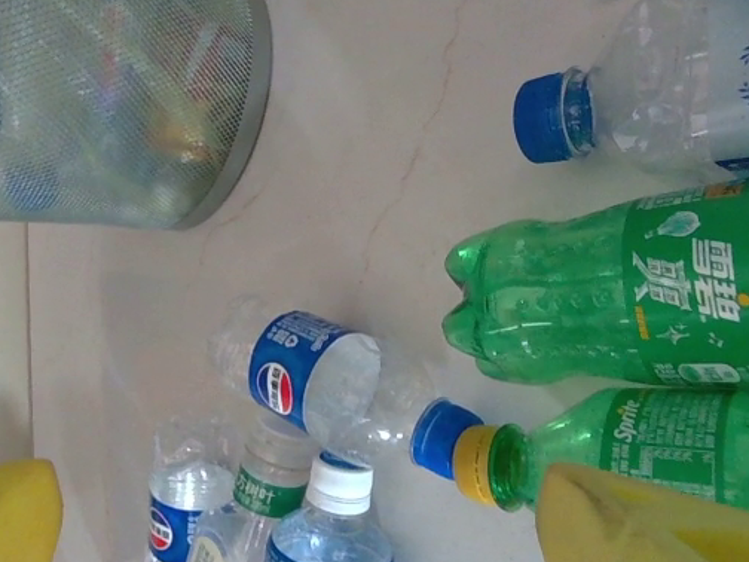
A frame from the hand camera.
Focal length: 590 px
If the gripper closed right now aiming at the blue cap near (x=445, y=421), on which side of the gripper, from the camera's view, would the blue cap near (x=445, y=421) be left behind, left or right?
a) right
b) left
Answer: a)
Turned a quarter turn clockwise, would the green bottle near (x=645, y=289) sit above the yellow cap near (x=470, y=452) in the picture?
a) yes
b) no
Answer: b)
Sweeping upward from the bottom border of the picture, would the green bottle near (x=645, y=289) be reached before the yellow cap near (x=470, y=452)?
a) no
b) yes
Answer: a)
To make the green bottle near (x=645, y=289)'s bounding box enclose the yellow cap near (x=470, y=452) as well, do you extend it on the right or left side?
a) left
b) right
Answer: a)
